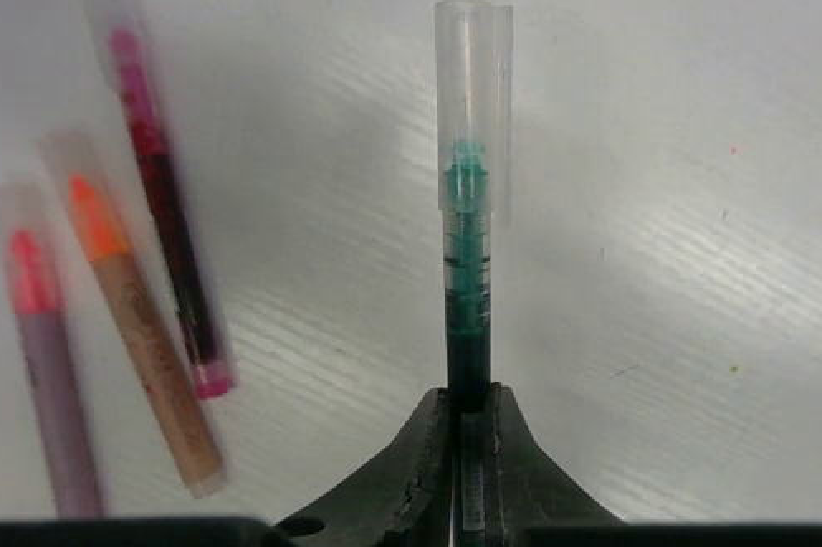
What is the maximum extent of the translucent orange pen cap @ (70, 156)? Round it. 0.04 m
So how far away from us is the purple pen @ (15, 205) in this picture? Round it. 0.20 m
